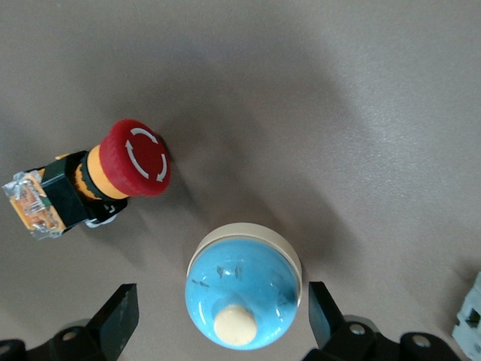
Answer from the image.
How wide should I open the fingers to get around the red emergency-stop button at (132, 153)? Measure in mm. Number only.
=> 34
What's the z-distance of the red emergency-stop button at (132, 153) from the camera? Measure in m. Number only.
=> 0.13
